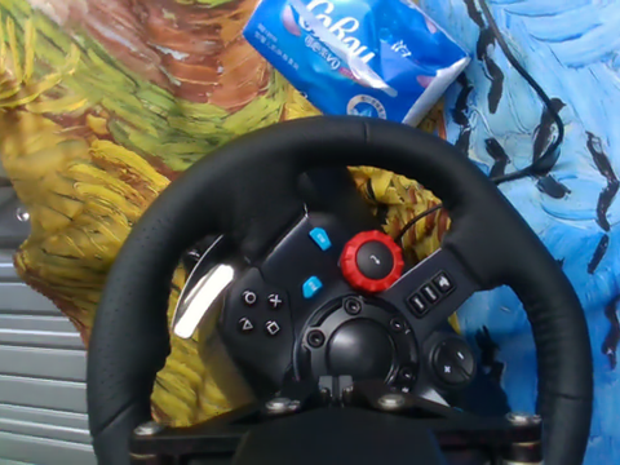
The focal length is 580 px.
proximity winner the spot at pixel [299, 137] vs the spot at pixel [87, 72] ... spot at pixel [299, 137]
Distance (the spot at pixel [615, 181], the spot at pixel [299, 137]) (centimeters) ... 24
which nearer the spot at pixel [5, 85] or the spot at pixel [305, 237] ... spot at pixel [305, 237]
the spot at pixel [176, 71] distance from viewpoint (centimeters) ... 53
depth reading for the spot at pixel [40, 151] (centimeters) ... 60
